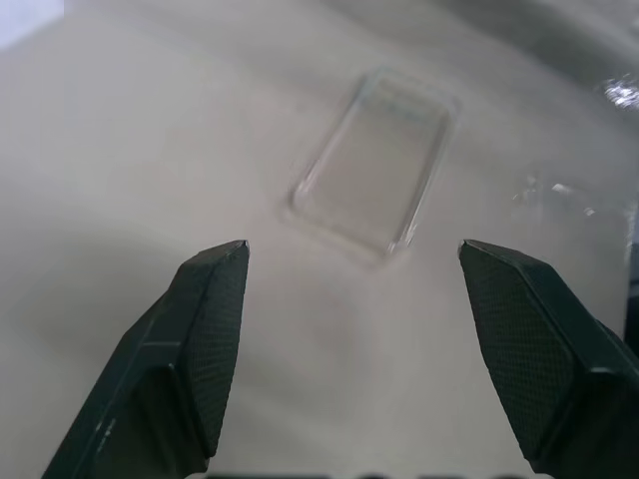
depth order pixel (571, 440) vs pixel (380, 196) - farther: Pixel (380, 196).
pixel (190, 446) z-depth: 0.066 meters.
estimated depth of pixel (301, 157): 0.203 meters.
